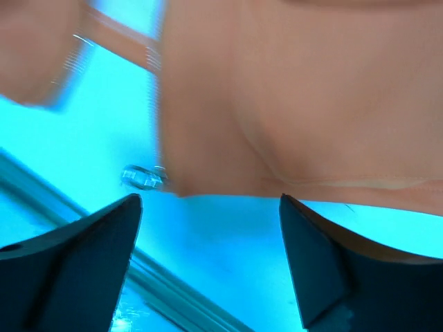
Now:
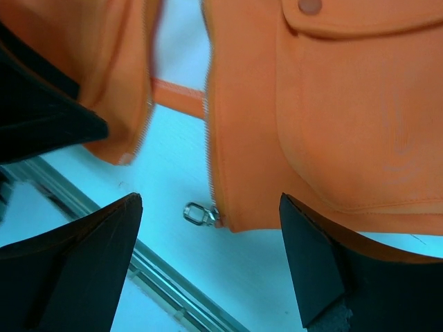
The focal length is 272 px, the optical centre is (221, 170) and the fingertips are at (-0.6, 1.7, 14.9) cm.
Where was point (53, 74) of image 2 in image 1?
out of view
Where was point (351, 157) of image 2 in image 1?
[304, 132]
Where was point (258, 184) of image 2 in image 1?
[209, 151]
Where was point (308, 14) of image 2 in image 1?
out of view
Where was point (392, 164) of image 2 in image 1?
[338, 141]
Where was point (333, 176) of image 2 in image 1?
[285, 149]
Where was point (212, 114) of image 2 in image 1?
[163, 70]
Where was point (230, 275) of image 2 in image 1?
[175, 237]
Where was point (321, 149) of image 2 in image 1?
[276, 122]
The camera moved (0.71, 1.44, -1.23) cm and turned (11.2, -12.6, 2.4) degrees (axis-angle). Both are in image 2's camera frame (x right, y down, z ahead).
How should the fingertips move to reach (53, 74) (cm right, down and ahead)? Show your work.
Same point in image 1: out of view, so can't triangulate
Estimated depth: about 25.1 cm
Right of the camera: about -15.7 cm
Down from the camera: about -9.0 cm
From the fingertips = (right, down, depth) - fingertips = (-15.7, -9.0, 25.1) - (-0.6, 1.7, 14.9) = (-15.1, -10.7, 10.2) cm
Between the fingers? no
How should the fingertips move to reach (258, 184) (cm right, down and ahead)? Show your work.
Same point in image 1: (209, 151)
Lens distortion: small
Corrected for the turn = (209, 151) rotated by (-11.2, 12.6, -2.4) degrees = (270, 204)
Parallax in y = 204 - 184 = 20 px
Pixels from centre = 204 - 170 = 34 px
Depth = (focal length * move down - pixels from centre * move ahead) / parallax = (272 * 1.44 - 34 * (-1.23)) / 20 = (391.68 - (-41.82)) / 20 = 433.5 / 20 = 21.7 cm
Right of the camera = (x - centre x) * depth / focal length = (258 - 221) * 21.7 / 272 = 3.0 cm
Down from the camera = (y - centre y) * depth / focal length = (184 - 170) * 21.7 / 272 = 1.1 cm
From the fingertips = (right, down, depth) - fingertips = (3.0, 1.1, 21.7) - (-0.6, 1.7, 14.9) = (3.6, -0.6, 6.8) cm
Between the fingers? no
